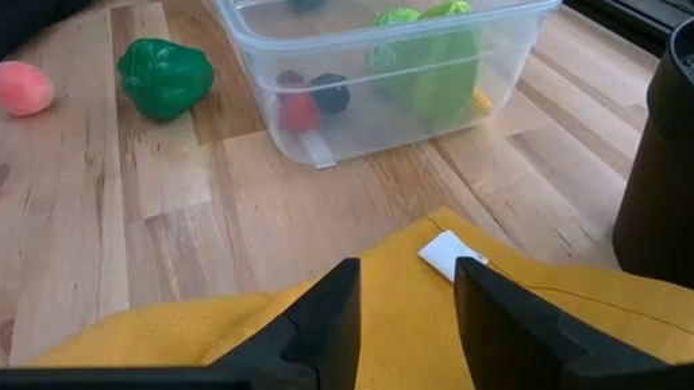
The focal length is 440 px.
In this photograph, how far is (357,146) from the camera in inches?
10.01

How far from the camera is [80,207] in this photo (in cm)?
23.4

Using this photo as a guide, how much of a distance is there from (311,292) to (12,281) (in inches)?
7.20

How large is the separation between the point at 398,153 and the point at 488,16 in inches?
3.53

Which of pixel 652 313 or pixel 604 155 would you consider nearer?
pixel 652 313

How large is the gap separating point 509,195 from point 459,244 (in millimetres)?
65

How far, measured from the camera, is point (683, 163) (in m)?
0.150

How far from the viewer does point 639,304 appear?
0.150m

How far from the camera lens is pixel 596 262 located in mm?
209

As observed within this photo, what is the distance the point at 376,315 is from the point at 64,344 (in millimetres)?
109

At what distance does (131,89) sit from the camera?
0.267 meters

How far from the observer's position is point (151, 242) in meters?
0.217

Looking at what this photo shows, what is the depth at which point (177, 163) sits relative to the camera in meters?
0.258

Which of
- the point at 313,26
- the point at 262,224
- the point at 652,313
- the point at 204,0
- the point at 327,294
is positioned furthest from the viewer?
the point at 204,0

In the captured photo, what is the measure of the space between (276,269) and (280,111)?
7.8cm

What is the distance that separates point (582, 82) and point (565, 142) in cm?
8.4

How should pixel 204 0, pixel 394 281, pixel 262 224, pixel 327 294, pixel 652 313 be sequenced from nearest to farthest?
pixel 327 294 < pixel 652 313 < pixel 394 281 < pixel 262 224 < pixel 204 0

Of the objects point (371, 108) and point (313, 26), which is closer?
point (371, 108)

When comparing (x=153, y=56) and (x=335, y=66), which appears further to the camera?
(x=153, y=56)

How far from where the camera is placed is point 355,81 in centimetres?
21.7

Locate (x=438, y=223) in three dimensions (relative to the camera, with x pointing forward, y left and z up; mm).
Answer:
(207, -43, -13)

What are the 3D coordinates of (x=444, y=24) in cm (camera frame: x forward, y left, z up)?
(20.7, -4.6, 7.9)

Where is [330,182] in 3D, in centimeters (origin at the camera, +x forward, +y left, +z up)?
(24.8, 0.9, 0.7)
